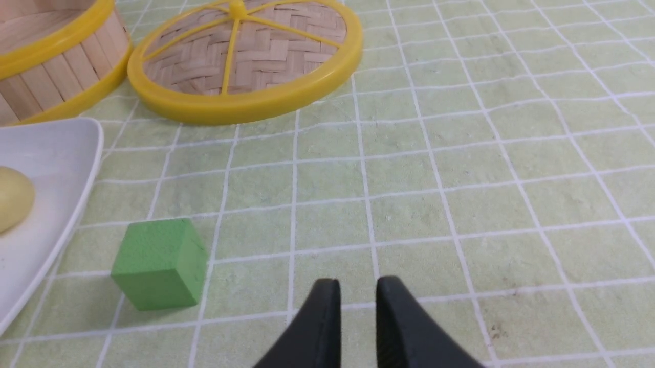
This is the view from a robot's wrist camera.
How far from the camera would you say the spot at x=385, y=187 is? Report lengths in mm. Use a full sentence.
The spot at x=385, y=187 has a depth from the camera of 309 mm.

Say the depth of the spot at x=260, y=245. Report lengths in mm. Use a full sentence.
The spot at x=260, y=245 sits 284 mm from the camera.

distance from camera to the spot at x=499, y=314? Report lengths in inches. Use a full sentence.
The camera sees the spot at x=499, y=314 at a depth of 9.3 in.

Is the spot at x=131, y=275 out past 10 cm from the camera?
yes

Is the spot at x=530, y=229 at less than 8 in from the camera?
no

